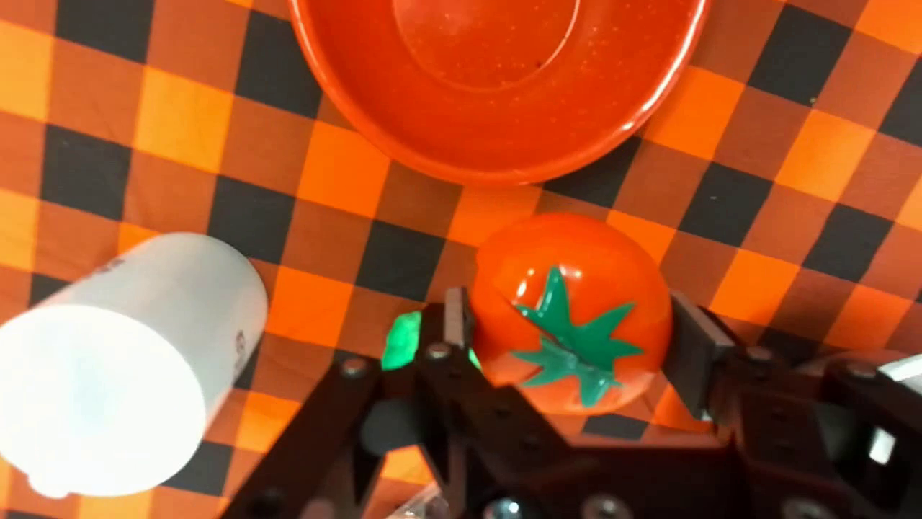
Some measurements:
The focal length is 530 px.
Which is further into the scene, the red bowl or the tomato?
A. the tomato B. the red bowl
=> B. the red bowl
Would a ruler show the tomato as wider than 10 centimetres?
A. No B. Yes
=> A. No
